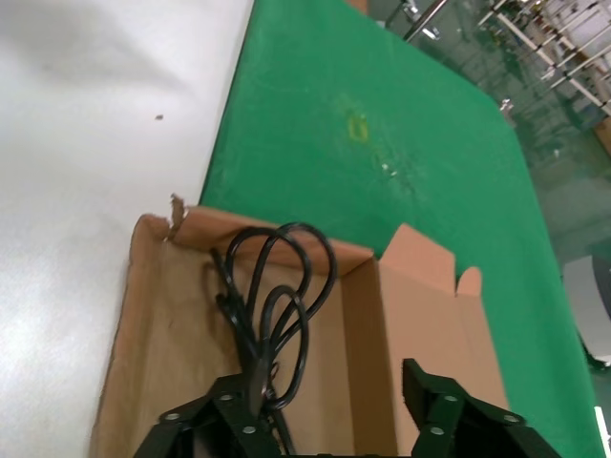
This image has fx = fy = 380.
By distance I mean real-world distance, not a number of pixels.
Operator: Compute the norm of the vector from pixel (499, 83) to pixel (64, 78). A rough figure will do.
Robot: 12 ft
Operator: Need the camera-distance difference: pixel (499, 83) minus pixel (504, 196). A rough figure will do.
Robot: 8 ft
Operator: Which is the closer of the two, the box floor near (173, 354) or pixel (592, 16)?
Robot: The box floor near (173, 354)
Operator: Calculate the distance from the box floor near (173, 354) to pixel (504, 196). A rough figure will do.
Robot: 2 ft
